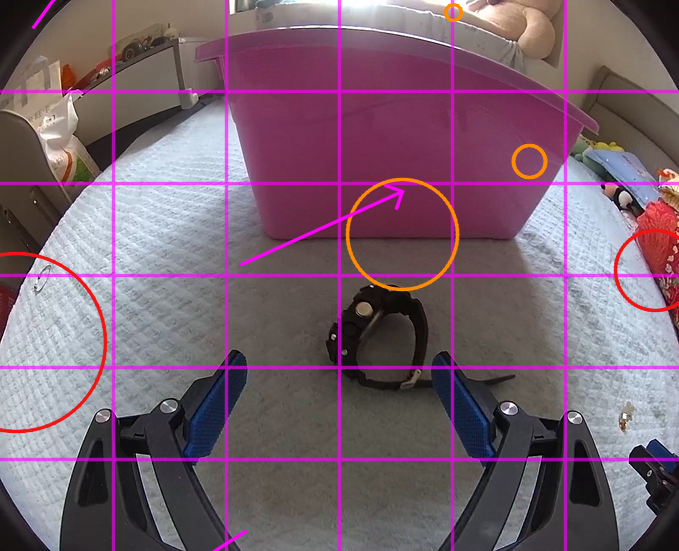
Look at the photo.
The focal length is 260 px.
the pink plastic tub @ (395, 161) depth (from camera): 17.6 cm
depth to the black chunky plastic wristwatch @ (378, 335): 18.7 cm
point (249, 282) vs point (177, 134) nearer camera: Point (249, 282)
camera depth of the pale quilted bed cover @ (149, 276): 21.1 cm
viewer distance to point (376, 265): 23.0 cm
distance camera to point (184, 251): 23.1 cm
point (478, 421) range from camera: 6.8 cm
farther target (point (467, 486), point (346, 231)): Point (346, 231)
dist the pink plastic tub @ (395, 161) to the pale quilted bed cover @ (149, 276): 24.9 cm
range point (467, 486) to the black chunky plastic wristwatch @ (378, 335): 13.0 cm
